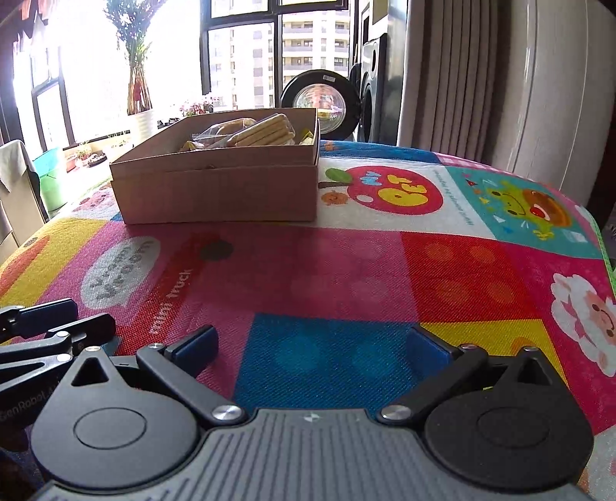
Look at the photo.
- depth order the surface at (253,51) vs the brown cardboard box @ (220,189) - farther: surface at (253,51)
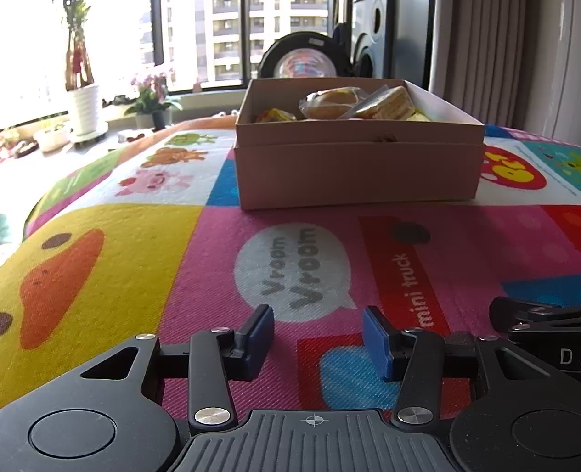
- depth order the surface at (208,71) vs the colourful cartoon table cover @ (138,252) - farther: surface at (208,71)
